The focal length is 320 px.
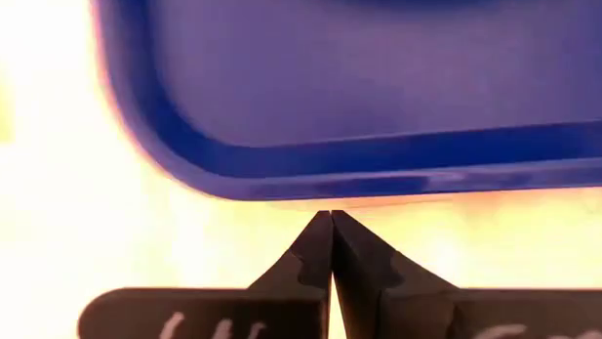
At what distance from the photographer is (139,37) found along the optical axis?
147 mm

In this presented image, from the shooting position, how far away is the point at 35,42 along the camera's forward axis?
176mm

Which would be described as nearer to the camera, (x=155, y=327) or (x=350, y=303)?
(x=155, y=327)

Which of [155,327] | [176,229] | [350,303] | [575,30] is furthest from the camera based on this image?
[176,229]

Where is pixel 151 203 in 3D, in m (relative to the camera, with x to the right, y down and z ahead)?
(-0.084, 0.019, 0.175)

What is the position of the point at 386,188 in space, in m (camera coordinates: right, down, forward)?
(0.034, 0.007, 0.125)

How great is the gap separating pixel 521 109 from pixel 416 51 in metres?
0.05

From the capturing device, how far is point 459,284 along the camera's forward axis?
0.14 meters

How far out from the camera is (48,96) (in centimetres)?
18.0

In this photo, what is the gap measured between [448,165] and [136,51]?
14.8cm

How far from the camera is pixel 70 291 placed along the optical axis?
19.8cm

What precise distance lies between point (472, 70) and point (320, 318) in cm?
12.5

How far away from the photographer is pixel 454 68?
0.415 feet

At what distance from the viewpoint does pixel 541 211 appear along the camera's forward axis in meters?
0.13

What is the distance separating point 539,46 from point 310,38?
0.09 meters

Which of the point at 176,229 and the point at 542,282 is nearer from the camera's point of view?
the point at 542,282

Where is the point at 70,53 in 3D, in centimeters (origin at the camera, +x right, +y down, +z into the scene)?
(-12.9, -6.5, 17.2)

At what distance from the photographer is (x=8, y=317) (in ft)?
0.71

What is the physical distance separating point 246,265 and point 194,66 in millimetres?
103

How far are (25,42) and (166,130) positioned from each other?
0.11 m

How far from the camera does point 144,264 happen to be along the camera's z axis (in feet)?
0.60

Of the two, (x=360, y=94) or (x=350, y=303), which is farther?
(x=360, y=94)

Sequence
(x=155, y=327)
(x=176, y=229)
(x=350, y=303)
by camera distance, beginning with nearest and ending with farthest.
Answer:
(x=155, y=327) < (x=350, y=303) < (x=176, y=229)
